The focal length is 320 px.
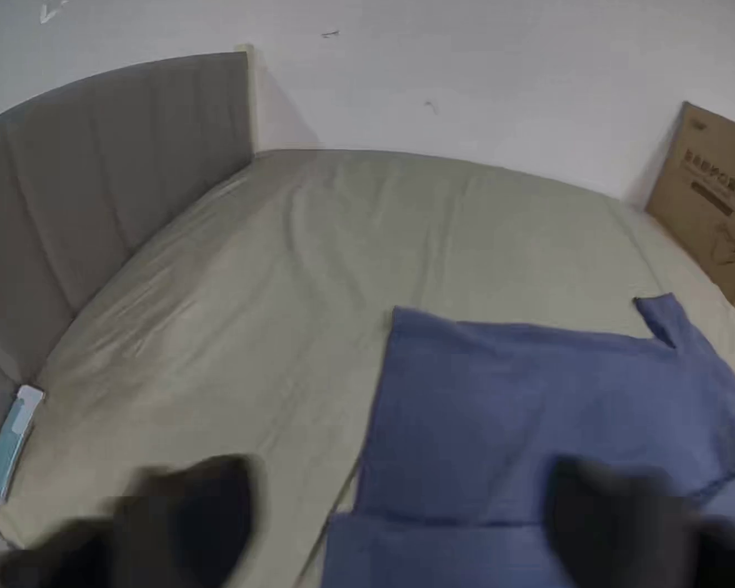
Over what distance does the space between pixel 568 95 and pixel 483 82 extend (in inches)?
11.36

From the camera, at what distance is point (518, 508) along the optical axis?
0.689 feet

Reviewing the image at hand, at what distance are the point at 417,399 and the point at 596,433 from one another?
20.8 cm

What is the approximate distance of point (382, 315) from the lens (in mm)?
392

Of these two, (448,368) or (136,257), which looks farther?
(136,257)

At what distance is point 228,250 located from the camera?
1.642 ft

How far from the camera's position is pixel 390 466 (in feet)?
0.81

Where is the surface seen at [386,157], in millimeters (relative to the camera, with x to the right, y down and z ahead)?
(51, -420, 918)

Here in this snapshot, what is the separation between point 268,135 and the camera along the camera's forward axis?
3.272ft

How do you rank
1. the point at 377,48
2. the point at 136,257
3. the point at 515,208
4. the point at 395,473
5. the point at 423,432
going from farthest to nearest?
1. the point at 377,48
2. the point at 515,208
3. the point at 136,257
4. the point at 423,432
5. the point at 395,473

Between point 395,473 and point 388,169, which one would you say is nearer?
point 395,473

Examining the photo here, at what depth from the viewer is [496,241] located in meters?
0.55

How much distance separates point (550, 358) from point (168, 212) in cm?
76.7

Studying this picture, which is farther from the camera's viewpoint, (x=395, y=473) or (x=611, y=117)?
(x=611, y=117)

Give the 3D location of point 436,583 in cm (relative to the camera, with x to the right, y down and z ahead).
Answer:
(4.7, 21.7, 16.6)

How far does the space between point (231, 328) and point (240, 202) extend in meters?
0.39

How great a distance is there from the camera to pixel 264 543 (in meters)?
0.19

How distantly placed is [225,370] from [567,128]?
1.15 meters

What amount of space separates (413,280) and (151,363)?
0.36m

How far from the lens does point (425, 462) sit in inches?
9.83

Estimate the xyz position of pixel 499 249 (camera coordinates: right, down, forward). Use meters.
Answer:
(0.231, -0.082, 0.526)

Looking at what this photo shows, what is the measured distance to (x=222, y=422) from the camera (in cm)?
27.4

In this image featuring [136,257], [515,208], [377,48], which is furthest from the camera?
[377,48]
